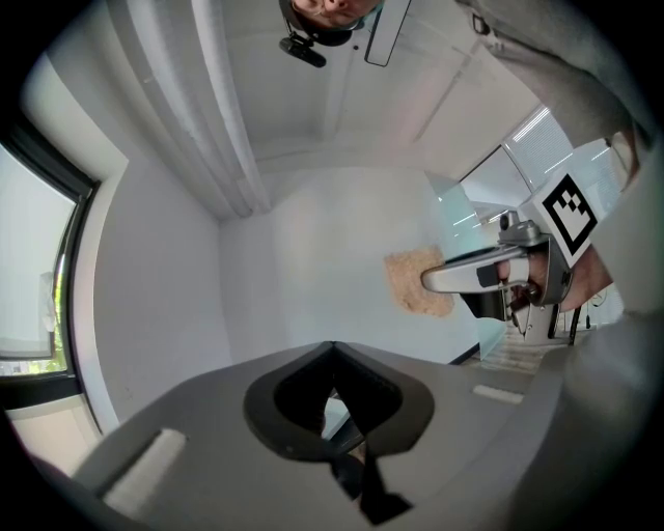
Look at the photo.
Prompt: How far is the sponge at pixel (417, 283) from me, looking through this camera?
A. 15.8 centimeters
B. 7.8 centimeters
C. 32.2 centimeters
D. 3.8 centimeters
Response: A

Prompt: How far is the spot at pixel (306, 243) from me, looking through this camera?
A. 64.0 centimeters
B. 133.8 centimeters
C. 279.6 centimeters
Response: B

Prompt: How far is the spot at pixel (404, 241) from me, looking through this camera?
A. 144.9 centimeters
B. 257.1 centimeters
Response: A

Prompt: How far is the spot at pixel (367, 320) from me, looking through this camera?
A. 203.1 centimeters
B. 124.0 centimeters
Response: B

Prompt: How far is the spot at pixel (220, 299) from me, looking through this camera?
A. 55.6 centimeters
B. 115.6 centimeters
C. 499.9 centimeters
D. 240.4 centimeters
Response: B

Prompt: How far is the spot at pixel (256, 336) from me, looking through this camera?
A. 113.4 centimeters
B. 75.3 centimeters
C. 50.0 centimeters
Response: A

